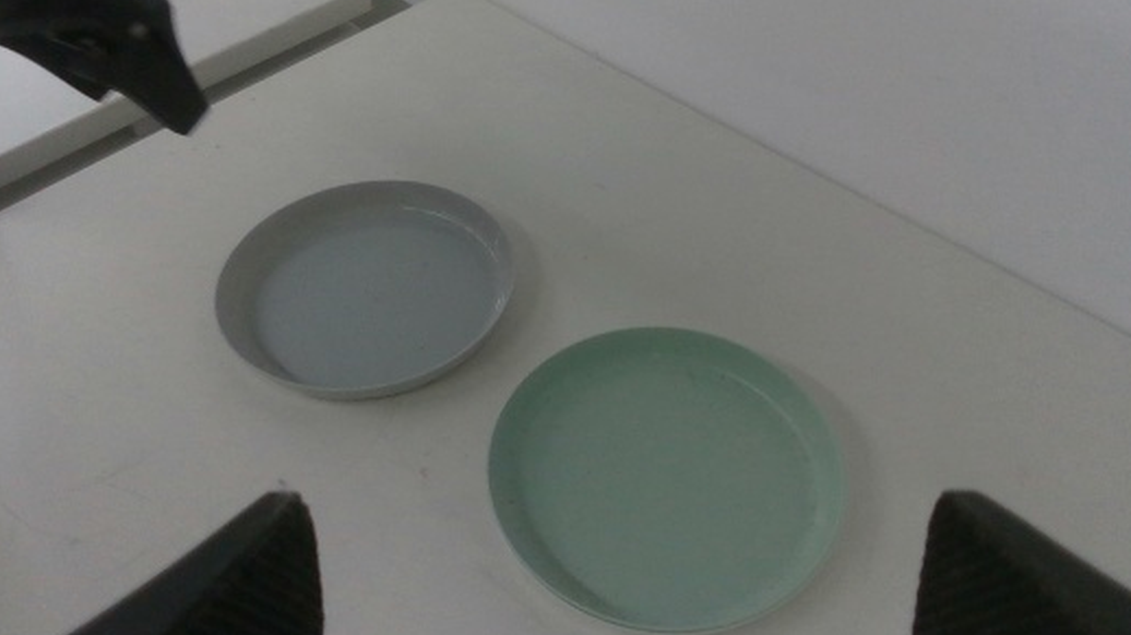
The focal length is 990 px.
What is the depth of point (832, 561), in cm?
50.8
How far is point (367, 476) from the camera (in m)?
0.545
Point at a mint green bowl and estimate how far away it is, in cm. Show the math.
Location: (669, 478)
Edges: (490, 481), (843, 481)
Apparent size = 843 − 490 = 353 px
True size ≈ 18.8 cm
Distance = focal length × true size / apparent size = 990 × 18.8 / 353 = 52.7 cm
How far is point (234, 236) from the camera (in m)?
0.672
